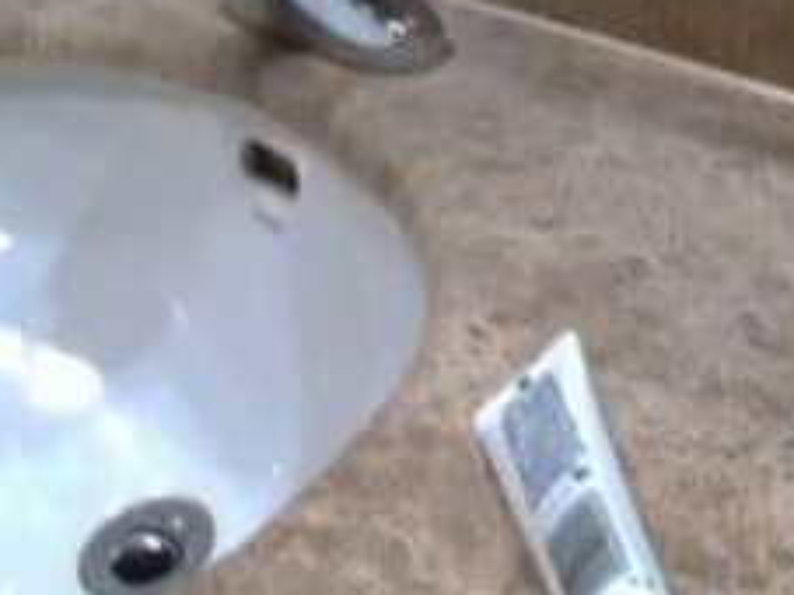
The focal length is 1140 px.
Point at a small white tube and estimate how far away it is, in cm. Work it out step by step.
Location: (603, 586)
Endpoints: (548, 581), (649, 543)
Span in pixels = √((649 − 548)² + (581 − 543)²) = 108 px
Real span ≈ 2.3 cm
Depth = focal length × real span / span in pixels = 1140 × 2.3 / 108 = 24.3 cm
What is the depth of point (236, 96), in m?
0.56
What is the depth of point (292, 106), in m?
0.53
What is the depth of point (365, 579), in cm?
27.5
